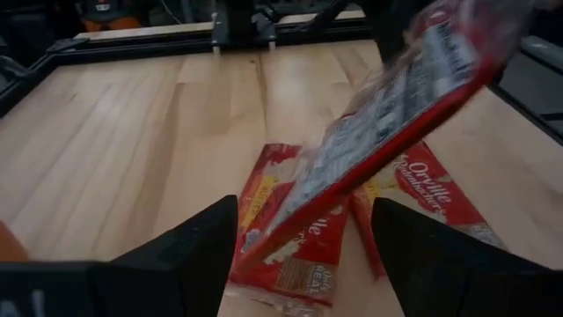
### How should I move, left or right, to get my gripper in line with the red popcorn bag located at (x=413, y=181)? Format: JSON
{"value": "right"}

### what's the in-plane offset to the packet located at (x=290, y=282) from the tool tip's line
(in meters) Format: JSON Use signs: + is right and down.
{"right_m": -0.005, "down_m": 0.095}

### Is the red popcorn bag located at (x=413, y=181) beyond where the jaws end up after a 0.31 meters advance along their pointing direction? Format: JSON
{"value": false}

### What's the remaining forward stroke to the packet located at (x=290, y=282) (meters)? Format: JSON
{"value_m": 0.064}

